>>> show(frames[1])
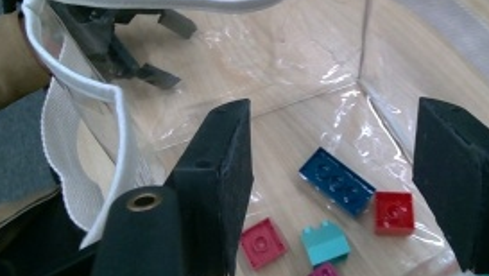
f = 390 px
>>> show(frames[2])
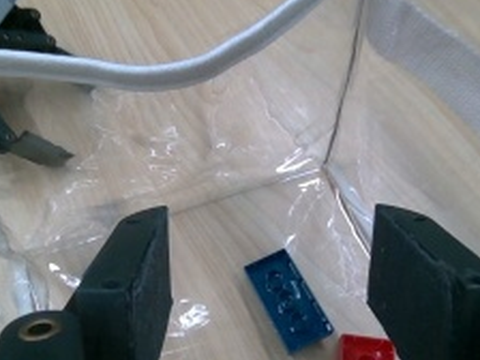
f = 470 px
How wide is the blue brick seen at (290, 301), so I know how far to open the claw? 0.032 m
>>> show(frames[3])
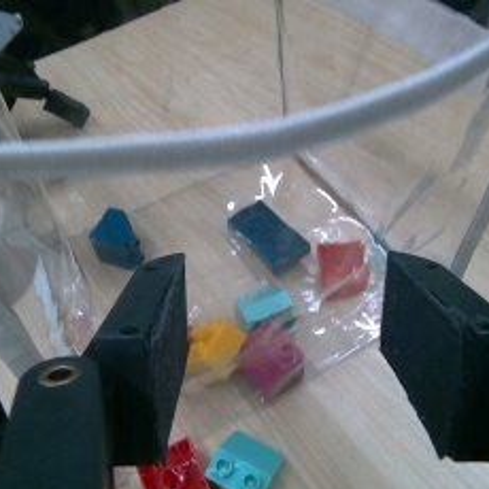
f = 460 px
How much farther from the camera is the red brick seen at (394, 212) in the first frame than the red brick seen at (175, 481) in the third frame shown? 0.074 m
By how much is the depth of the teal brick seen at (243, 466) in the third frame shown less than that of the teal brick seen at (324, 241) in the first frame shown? 0.064 m
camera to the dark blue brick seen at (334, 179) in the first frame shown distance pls 0.345 m
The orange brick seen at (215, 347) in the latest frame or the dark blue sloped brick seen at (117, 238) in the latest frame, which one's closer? the orange brick
